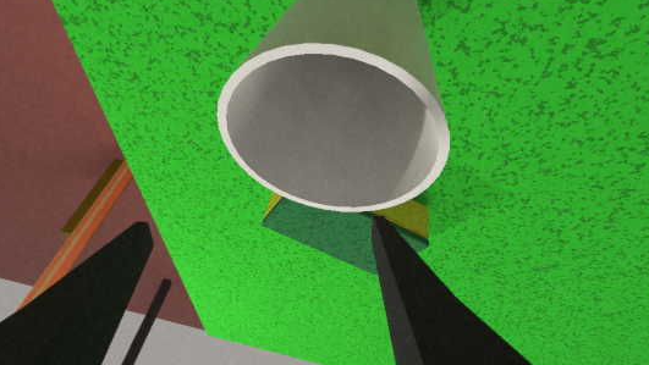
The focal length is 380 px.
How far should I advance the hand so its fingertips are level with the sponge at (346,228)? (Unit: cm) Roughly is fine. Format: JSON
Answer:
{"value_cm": 12}
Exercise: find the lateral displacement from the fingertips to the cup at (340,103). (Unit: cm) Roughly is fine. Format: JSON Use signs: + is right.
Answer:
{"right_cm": 3}
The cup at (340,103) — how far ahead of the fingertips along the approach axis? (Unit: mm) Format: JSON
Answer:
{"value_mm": 74}
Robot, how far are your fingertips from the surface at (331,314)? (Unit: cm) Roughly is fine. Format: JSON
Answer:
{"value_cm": 42}
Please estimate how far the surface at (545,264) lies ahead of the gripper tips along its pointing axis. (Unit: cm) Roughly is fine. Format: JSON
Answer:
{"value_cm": 14}
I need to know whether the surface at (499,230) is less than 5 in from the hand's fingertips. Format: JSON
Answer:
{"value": false}
